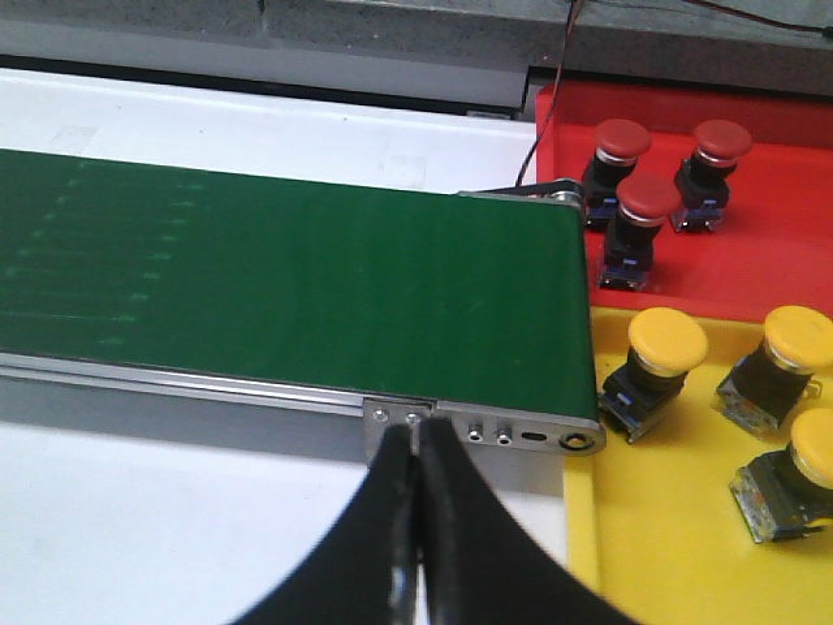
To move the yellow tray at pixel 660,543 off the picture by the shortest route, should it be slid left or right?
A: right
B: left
A: right
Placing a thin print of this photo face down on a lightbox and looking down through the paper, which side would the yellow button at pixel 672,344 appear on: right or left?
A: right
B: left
B: left
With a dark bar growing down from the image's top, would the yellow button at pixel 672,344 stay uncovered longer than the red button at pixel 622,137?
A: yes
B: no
A: yes
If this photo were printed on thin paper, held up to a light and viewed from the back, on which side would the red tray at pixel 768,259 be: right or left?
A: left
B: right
A: left
